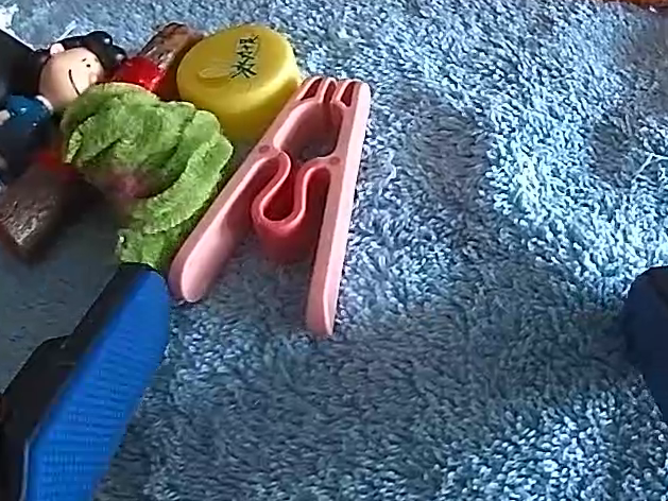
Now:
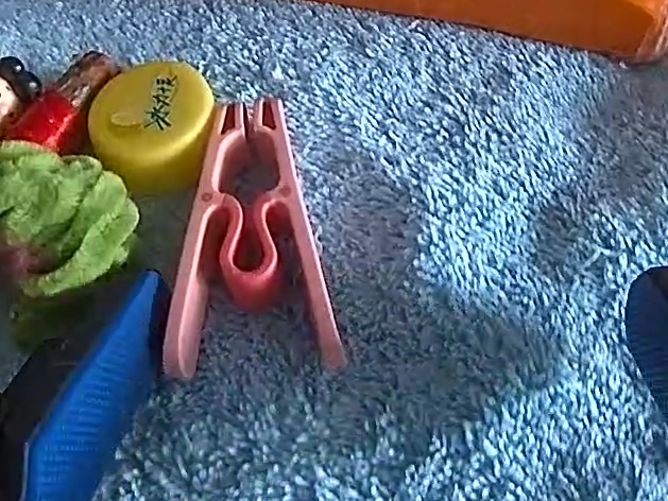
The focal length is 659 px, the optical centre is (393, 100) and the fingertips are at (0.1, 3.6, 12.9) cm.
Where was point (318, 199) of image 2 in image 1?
[392, 133]
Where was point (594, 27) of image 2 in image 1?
out of view
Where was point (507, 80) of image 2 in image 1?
[550, 27]
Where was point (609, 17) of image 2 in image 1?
out of view
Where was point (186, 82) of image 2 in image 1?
[267, 40]
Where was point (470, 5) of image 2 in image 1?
out of view
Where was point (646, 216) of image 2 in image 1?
out of view
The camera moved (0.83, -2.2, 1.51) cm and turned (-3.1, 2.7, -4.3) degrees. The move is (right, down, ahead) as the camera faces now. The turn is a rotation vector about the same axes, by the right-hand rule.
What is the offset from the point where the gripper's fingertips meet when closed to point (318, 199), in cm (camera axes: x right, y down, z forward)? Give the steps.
Match in image 1: (392, 133)
Lens distortion: small
Without the rotation = (392, 133) rotated by (3.1, -2.7, 4.3) degrees = (360, 96)
Parallax in y = 96 − 199 = -103 px
Pixels from centre = 96 − 100 = -4 px
Depth = (focal length × move down − pixels from centre × move ahead) / parallax = (659 × (-2.2) − (-4) × 1.51) / (-103) = (-1449.8 − (-6.04)) / (-103) = -1443.76 / (-103) = 14.0 cm
Right of the camera = (x − centre x) × depth / focal length = (318 − 393) × 14.0 / 659 = -1.6 cm
Down from the camera = (y − centre y) × depth / focal length = (199 − 100) × 14.0 / 659 = 2.1 cm
Offset = (right, down, depth) − fingertips = (-1.6, 2.1, 14.0) − (0.1, 3.6, 12.9) = (-1.7, -1.5, 1.1) cm
Would the fingertips close on that exact spot? maybe
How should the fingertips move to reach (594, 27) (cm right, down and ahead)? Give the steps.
Match in image 1: out of view, so can't triangulate
Depth ≈ 16.5 cm
Right of the camera ≈ 5.2 cm
Down from the camera ≈ -1.9 cm
Offset = (right, down, depth) − fingertips = (5.2, -1.9, 16.5) − (0.1, 3.6, 12.9) = (5.1, -5.5, 3.6) cm
Would the fingertips close on that exact spot? no
